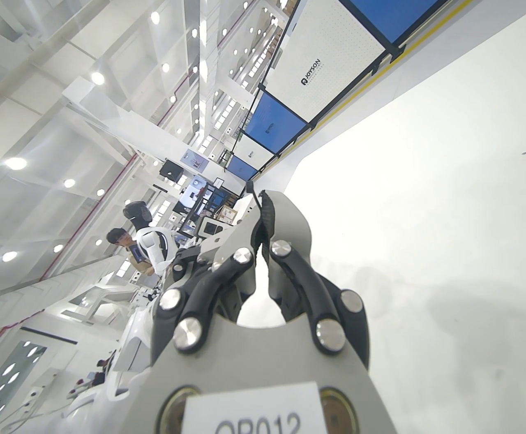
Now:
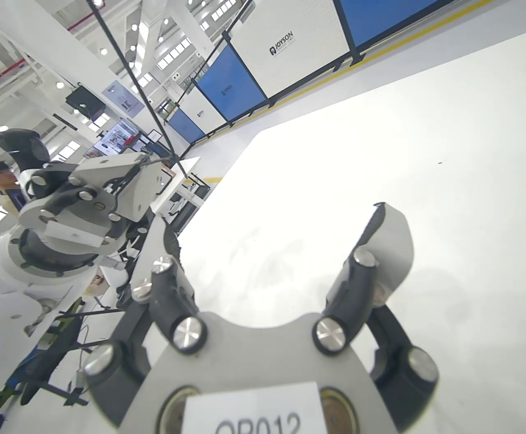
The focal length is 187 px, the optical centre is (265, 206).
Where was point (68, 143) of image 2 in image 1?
[162, 202]
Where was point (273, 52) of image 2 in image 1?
[304, 83]
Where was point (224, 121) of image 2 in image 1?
[272, 154]
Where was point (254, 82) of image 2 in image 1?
[293, 113]
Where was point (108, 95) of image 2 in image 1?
[184, 161]
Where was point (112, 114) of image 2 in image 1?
[188, 173]
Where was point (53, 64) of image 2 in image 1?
[150, 151]
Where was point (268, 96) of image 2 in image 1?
[308, 121]
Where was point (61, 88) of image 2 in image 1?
[156, 165]
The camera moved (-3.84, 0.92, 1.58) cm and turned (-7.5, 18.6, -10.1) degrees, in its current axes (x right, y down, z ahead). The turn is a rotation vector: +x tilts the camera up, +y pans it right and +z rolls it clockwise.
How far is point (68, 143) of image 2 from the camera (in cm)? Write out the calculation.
Same point in image 1: (162, 202)
Lens distortion: too large to triangulate
Depth by eye ~ 419.7 cm
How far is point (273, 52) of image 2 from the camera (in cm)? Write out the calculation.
Same point in image 1: (304, 83)
Lens distortion: small
Corrected for the turn = (304, 83) rotated by (7.5, -18.6, 10.1) degrees = (268, 54)
Disparity in x = 268 - 273 = -5 px, too small to triangulate
Depth by eye ~ 227.7 cm
